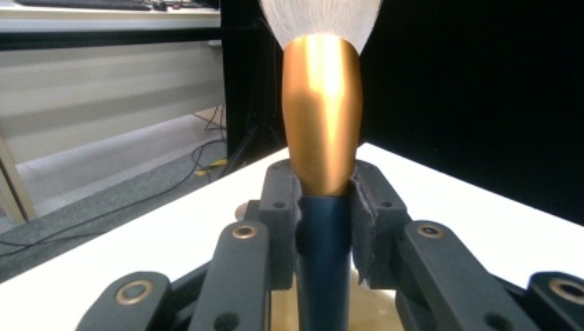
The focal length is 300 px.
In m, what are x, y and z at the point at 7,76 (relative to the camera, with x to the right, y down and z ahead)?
(-0.890, -0.279, 0.929)

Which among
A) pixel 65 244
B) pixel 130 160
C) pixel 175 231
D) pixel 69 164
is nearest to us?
pixel 175 231

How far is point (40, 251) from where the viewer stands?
102.6 cm

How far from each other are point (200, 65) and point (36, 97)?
0.69 m

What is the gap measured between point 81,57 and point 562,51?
1.39 m

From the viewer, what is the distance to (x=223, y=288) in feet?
0.18

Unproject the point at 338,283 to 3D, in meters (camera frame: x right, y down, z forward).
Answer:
(0.014, 0.037, 0.095)

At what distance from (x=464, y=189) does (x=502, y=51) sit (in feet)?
1.44

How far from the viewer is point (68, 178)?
4.304 ft

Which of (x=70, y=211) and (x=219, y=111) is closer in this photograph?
(x=70, y=211)

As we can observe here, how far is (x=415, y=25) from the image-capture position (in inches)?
29.33

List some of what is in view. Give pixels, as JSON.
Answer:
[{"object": "makeup brush", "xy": [321, 130]}]

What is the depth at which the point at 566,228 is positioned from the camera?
0.36m

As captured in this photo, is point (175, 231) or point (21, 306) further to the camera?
point (175, 231)

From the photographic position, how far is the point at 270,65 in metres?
1.28

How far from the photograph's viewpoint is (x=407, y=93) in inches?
31.99

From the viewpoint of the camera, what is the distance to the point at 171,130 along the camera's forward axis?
1813 mm

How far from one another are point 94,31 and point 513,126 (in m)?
1.03
